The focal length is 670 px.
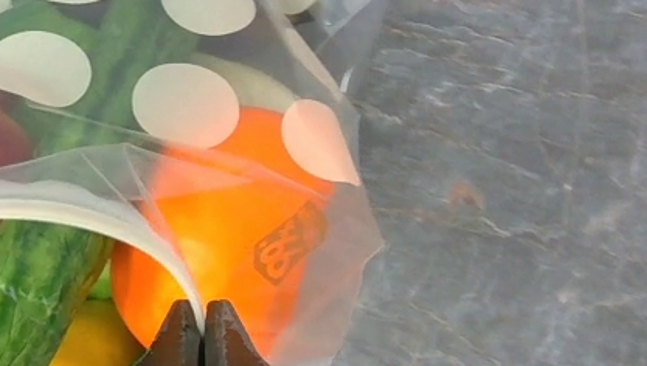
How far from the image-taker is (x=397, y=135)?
1.152 ft

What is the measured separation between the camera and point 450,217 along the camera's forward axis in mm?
361

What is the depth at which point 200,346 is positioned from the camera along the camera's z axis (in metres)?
0.116

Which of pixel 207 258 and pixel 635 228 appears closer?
pixel 207 258

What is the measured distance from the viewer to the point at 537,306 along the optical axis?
376 millimetres

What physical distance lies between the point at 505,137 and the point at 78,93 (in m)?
0.246

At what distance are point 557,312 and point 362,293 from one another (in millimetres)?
106

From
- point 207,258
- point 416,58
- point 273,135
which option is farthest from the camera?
point 416,58

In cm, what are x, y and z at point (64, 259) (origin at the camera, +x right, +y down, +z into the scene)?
(-6.5, 1.9, 16.0)

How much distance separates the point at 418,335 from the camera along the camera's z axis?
36.7 centimetres

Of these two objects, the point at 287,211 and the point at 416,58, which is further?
the point at 416,58

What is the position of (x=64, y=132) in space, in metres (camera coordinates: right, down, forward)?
(-0.064, -0.013, 0.159)

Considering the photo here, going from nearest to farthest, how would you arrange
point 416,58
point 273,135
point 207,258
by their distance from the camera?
1. point 207,258
2. point 273,135
3. point 416,58

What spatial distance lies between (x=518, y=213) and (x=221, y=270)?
0.240 metres

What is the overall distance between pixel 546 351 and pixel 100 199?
0.309 m

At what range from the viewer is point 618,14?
361 millimetres

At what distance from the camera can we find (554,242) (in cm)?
37.2

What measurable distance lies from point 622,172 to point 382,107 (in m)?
0.129

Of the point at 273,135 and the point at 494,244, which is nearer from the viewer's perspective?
the point at 273,135

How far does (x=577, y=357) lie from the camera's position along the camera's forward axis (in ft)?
1.259

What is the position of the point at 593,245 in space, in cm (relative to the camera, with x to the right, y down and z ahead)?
(13.9, 3.4, 37.6)

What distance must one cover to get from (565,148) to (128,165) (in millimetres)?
270

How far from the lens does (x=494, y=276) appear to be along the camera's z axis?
0.370 m
